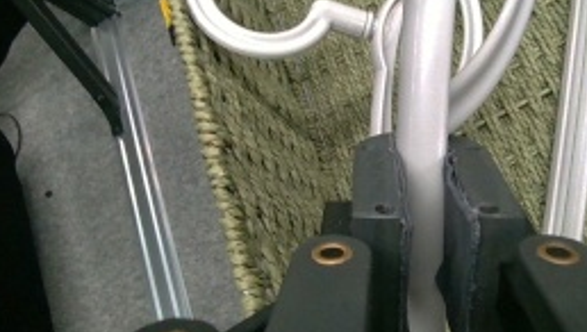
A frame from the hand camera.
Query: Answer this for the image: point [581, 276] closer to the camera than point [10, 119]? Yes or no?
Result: Yes.
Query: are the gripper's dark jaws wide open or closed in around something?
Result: closed in around something
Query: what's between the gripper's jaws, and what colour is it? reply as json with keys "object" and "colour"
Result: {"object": "smooth tube", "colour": "white"}
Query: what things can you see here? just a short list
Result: pale curved tubing, green woven surface, dark gripper, metal rail, grey carpet
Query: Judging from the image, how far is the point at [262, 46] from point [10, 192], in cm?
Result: 125.4 cm.
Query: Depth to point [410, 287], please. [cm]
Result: 9.3 cm.
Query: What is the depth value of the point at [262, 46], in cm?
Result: 20.2 cm.
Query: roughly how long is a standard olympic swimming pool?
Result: an olympic swimming pool is 50 metres long.
